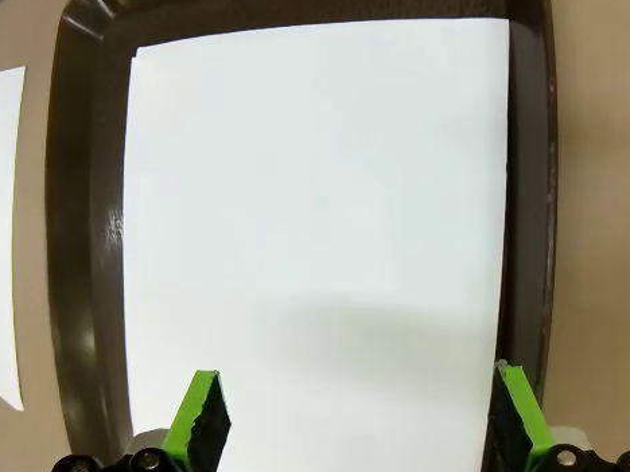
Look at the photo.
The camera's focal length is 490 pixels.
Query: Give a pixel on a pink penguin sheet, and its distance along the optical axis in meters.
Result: I'd need a view that shows the pink penguin sheet, and this one doesn't.
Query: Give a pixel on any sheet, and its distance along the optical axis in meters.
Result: [314, 233], 0.222 m
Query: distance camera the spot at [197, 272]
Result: Roughly 0.253 m.
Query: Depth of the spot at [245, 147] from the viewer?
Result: Roughly 0.235 m.
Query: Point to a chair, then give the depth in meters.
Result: I can't spot any chair.
